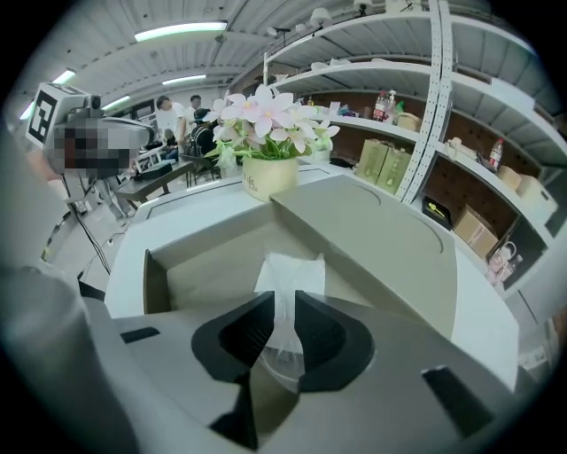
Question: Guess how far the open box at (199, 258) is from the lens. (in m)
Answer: The camera is 0.145 meters from the open box at (199, 258).

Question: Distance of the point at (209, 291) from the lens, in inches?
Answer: About 4.6 inches from the camera.

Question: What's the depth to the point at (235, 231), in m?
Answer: Somewhere near 0.167 meters.

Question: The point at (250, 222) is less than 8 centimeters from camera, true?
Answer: No.

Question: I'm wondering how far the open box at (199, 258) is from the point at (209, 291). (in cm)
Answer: I get 4.7 centimeters.

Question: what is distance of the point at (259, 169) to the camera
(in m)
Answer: Close to 0.219 meters.

